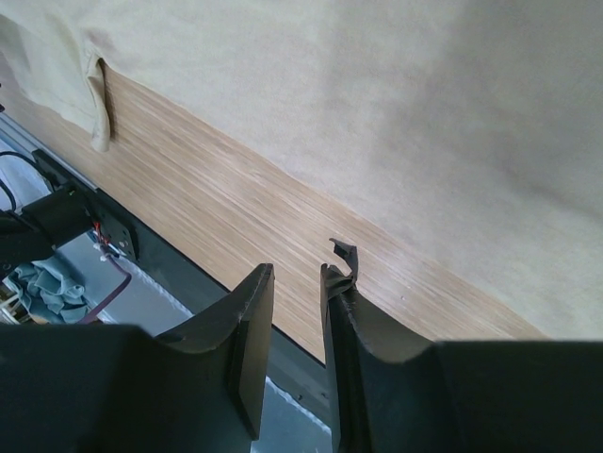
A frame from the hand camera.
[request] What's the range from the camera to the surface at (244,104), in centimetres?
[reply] 22.0 centimetres
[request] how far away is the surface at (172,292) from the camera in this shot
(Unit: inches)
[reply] 18.7 inches
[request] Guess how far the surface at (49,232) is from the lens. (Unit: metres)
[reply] 0.428 metres
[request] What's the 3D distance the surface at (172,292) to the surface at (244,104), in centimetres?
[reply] 32.8 centimetres
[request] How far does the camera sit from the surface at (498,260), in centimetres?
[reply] 17.8 centimetres
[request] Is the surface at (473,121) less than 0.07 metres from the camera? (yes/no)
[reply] no
